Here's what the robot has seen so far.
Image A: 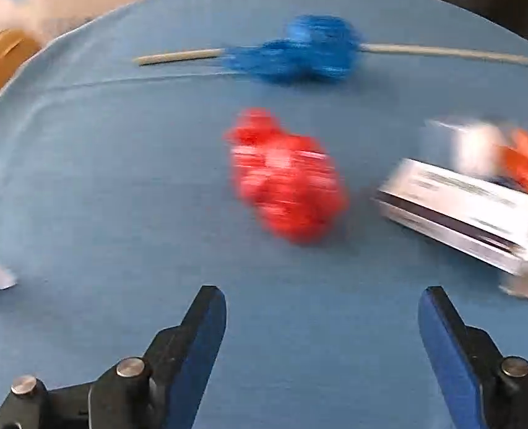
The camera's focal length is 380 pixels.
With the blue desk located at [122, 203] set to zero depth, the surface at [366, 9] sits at 25 cm.
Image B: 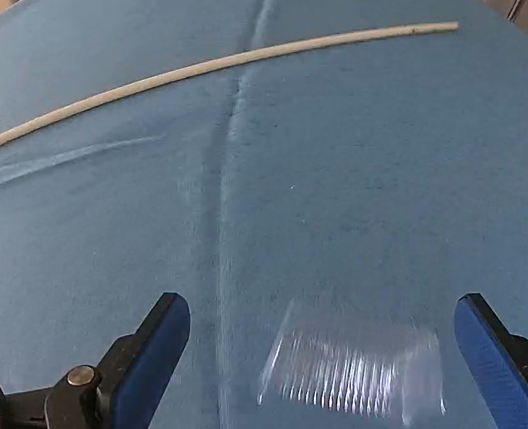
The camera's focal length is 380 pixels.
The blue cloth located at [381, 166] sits 25 cm from the camera.
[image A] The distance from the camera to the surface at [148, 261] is 23 cm.
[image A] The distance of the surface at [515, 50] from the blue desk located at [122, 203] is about 61 cm.
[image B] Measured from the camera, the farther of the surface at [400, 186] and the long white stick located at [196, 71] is the long white stick located at [196, 71].
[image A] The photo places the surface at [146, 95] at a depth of 34 cm.
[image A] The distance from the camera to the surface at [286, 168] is 21 cm.
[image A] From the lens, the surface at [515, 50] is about 48 cm away.
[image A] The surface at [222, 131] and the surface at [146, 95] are 9 cm apart.
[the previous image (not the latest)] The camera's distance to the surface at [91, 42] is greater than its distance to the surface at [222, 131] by 11 cm.
